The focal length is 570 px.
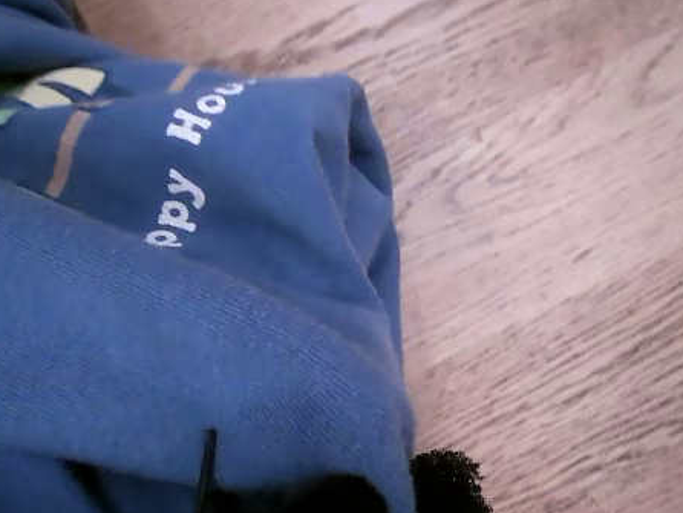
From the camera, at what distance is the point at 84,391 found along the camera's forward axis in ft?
0.299

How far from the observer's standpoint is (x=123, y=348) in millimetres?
90

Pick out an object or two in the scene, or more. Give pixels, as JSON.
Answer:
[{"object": "T-shirt", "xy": [106, 316]}, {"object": "table", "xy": [643, 236]}]

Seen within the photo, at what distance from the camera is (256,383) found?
8.8 centimetres

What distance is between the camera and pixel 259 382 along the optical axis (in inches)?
3.48
